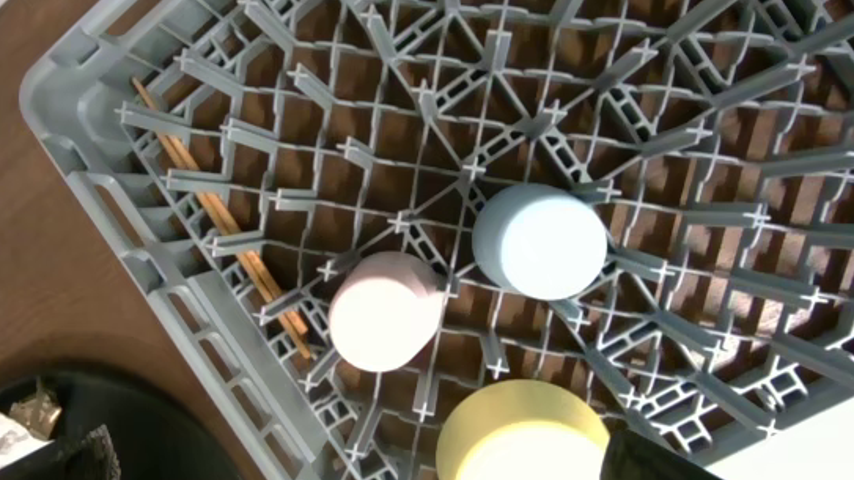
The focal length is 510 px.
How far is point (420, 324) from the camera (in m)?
0.297
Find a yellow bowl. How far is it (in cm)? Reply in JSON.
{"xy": [522, 443], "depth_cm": 30.5}
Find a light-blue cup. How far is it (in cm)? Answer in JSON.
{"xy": [540, 236], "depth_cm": 27.6}
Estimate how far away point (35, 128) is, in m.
0.335
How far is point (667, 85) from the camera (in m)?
0.339
